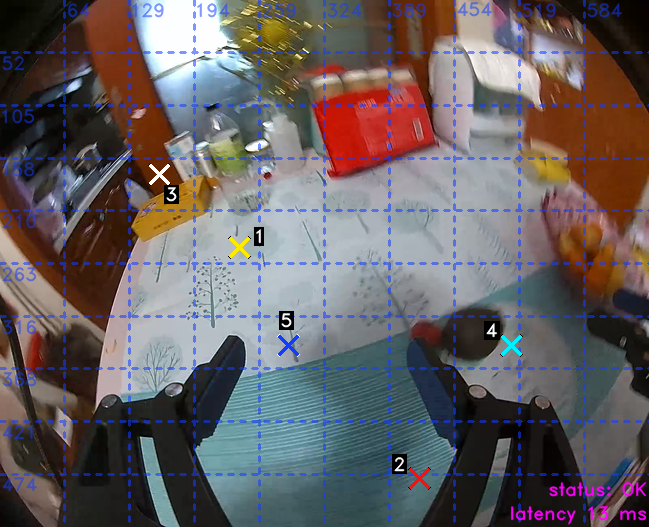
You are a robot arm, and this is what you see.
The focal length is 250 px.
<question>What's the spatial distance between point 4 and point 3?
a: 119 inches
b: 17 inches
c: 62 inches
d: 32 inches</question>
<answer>d</answer>
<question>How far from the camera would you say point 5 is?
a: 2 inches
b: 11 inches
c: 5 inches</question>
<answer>b</answer>
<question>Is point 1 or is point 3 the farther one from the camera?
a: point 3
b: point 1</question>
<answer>a</answer>
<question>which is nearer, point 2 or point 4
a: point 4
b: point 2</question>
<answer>b</answer>
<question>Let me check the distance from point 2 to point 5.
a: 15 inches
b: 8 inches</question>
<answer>b</answer>
